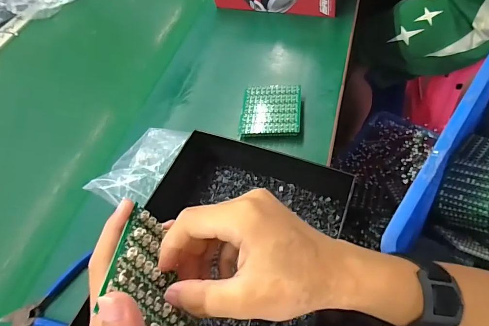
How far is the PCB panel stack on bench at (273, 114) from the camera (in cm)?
49.1
